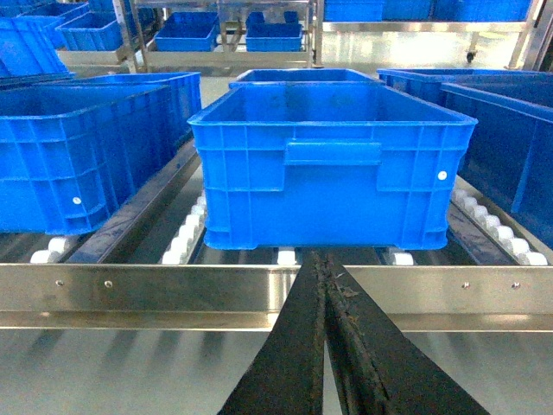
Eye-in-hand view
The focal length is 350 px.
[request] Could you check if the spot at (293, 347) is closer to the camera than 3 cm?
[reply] No
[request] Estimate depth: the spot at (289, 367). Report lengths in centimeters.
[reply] Depth: 6.2 cm.
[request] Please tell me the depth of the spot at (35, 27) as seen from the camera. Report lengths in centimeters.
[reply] Roughly 107.5 cm.
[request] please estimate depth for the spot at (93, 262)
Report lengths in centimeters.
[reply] 39.9 cm, roughly.
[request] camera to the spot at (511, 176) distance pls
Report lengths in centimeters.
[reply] 54.7 cm or so.
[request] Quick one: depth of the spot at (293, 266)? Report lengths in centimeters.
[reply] Roughly 39.8 cm from the viewpoint.
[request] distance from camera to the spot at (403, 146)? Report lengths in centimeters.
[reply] I'd estimate 38.4 cm.
